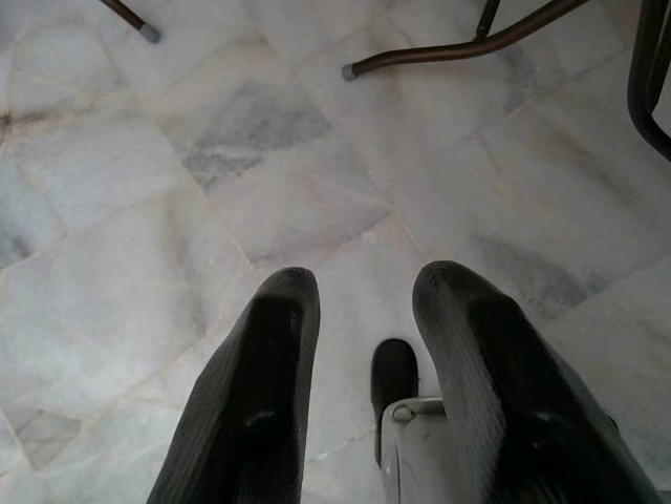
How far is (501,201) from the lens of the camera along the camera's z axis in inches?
27.19

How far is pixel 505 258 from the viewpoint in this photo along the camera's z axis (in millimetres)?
674

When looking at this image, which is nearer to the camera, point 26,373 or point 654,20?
point 654,20

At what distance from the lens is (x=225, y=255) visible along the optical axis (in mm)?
690

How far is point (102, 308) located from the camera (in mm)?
687

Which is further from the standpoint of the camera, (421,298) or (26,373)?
(26,373)

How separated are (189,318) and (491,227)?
1.645ft

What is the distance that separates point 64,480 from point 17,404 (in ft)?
0.460

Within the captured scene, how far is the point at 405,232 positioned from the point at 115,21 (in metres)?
0.668

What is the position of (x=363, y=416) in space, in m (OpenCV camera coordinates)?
(0.037, 0.246, 0.638)

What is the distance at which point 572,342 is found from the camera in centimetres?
64.9

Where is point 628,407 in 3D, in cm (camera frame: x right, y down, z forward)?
(43.0, 23.1, 62.9)

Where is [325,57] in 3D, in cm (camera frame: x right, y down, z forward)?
(-2.3, -34.2, 75.0)

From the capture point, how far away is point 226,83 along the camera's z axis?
0.747 metres

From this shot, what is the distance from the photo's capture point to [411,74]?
0.737m

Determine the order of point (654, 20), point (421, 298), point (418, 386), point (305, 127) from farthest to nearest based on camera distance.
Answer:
point (305, 127) > point (418, 386) > point (654, 20) > point (421, 298)

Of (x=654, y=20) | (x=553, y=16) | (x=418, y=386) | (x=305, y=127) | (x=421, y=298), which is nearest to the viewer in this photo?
(x=421, y=298)

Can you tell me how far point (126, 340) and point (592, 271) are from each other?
29.31 inches

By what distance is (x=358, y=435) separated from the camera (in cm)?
63.4

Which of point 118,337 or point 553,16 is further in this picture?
point 118,337

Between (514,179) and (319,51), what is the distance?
0.401 metres

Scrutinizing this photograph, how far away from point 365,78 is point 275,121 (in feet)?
0.568

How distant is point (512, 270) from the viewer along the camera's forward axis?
2.199ft
